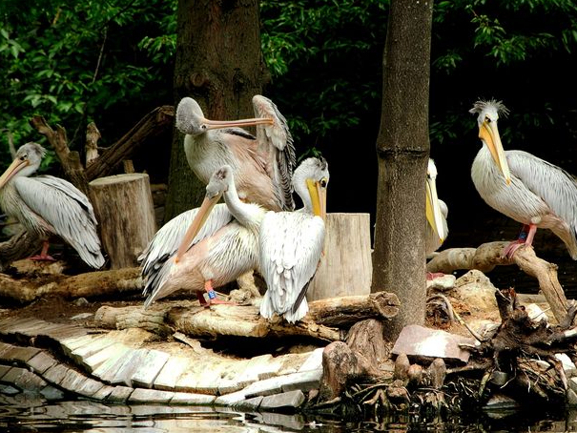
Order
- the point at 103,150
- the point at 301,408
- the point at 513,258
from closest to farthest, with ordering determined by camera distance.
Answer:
1. the point at 301,408
2. the point at 513,258
3. the point at 103,150

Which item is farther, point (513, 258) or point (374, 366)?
point (513, 258)

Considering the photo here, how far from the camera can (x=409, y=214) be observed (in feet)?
42.9

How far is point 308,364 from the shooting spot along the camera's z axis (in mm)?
12623

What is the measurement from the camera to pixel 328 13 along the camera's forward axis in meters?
31.3

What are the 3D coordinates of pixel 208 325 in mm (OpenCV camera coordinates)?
(-505, 689, 13702)

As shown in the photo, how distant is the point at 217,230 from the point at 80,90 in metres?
21.3

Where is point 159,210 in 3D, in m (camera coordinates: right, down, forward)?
(-1.82, -0.09, 30.78)

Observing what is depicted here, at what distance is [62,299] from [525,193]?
3.75 meters

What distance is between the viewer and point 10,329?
1564 cm

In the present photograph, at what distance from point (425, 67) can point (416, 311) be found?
4.90ft

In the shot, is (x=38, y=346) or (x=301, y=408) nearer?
(x=301, y=408)

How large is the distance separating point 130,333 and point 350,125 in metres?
18.1

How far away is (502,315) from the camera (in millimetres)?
12069

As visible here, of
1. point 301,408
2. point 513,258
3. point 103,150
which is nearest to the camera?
point 301,408

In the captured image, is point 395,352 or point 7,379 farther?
point 7,379

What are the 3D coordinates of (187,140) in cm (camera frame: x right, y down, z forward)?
(-74, -55, 1588)

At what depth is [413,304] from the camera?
13.2 meters

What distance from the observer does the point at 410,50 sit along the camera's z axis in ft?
42.3

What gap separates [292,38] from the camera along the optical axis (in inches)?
1208

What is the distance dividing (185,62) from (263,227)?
3.66 metres

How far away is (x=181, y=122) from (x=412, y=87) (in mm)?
2943

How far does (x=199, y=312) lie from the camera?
45.7 feet
